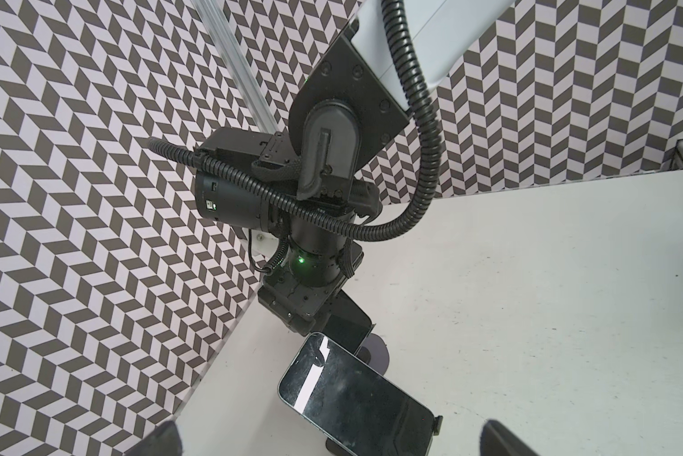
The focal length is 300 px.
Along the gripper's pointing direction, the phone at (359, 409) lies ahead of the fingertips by 136 mm.
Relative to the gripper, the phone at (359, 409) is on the right.
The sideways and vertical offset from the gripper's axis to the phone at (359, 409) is 36 mm right and 157 mm down.
